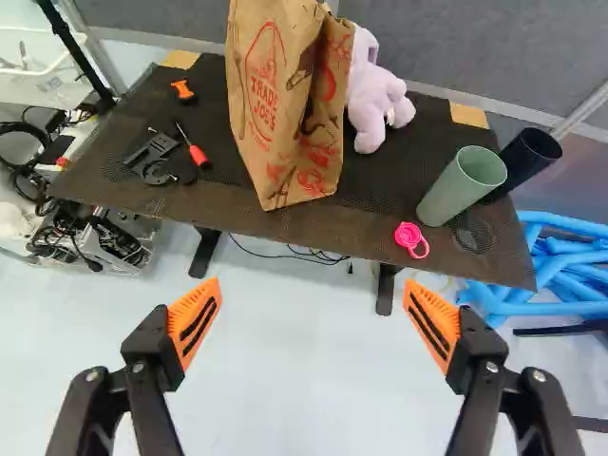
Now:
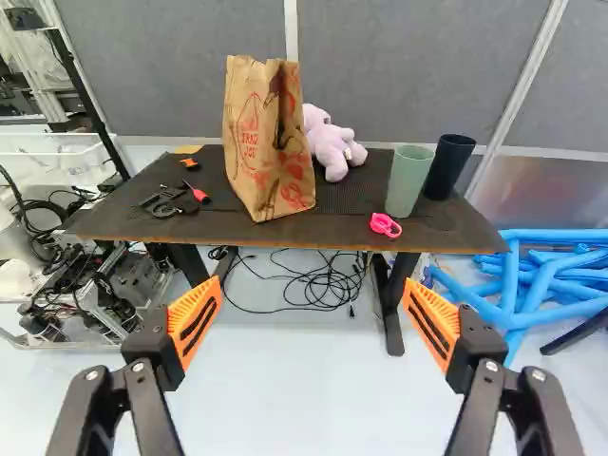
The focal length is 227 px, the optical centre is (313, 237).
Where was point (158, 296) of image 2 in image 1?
[161, 228]
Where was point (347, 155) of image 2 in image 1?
[388, 119]
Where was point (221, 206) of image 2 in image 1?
[224, 176]
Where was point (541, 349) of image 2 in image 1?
[517, 330]
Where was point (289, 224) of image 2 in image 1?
[302, 218]
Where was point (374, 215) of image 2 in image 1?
[403, 224]
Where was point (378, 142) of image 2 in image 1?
[432, 85]
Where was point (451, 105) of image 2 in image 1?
[546, 56]
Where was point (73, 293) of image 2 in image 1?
[72, 238]
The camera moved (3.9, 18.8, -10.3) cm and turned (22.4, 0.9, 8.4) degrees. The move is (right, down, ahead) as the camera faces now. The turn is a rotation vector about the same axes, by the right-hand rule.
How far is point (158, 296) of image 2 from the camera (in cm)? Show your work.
In image 1: (161, 228)
Lens distortion: small
Corrected for the turn = (161, 228) rotated by (-22.4, -0.9, -8.4) degrees = (150, 346)
Shift in y = 346 - 296 = 50 px
Pixels from centre = 346 - 237 = 109 px
Depth = (focal length * move down - pixels from centre * move ahead) / shift = (227 * 18.8 - 109 * (-10.3)) / 50 = (4267.6 - (-1122.7)) / 50 = 5390.3 / 50 = 107.8 cm
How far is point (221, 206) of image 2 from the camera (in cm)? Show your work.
In image 1: (224, 176)
Lens distortion: small
Corrected for the turn = (224, 176) rotated by (-22.4, -0.9, -8.4) degrees = (220, 280)
Shift in y = 280 - 206 = 74 px
Pixels from centre = 280 - 237 = 43 px
Depth = (focal length * move down - pixels from centre * move ahead) / shift = (227 * 18.8 - 43 * (-10.3)) / 74 = (4267.6 - (-442.9)) / 74 = 4710.5 / 74 = 63.7 cm
